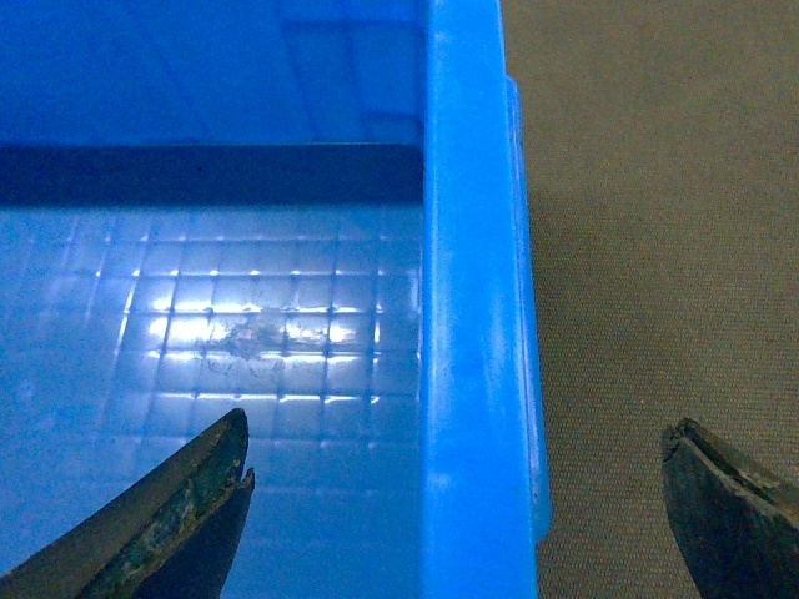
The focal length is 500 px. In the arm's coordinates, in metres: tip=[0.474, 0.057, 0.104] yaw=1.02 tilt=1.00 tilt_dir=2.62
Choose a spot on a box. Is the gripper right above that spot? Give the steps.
Box: pixel (250, 332)
Where the gripper would land: (453, 421)
Gap right in the image ≈ -0.096 m
Gap up in the image ≈ 0.077 m
Image right, in the arm's axes = (cos(yaw), sin(yaw)) = (cos(1.02), sin(1.02)) = (0.523, 0.852)
Image up, in the arm's axes = (-sin(yaw), cos(yaw)) = (-0.852, 0.523)
Move = gap right × image right + gap up × image up = -0.096 × (0.523, 0.852) + 0.077 × (-0.852, 0.523) = (-0.116, -0.042) m
Target = tip + move = (0.474, 0.057) + (-0.116, -0.042) = (0.358, 0.015) m
Length of the move = √((-0.116)² + (-0.042)²) = 0.123 m
Lined up (within 0.02 m)? 0.123 ≥ 0.02, so no
